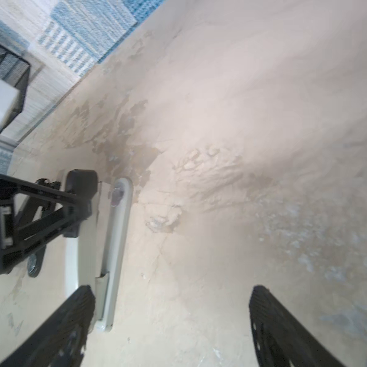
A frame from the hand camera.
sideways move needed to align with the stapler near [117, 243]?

Left by 58 mm

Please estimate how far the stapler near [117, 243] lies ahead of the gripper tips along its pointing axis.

117 mm

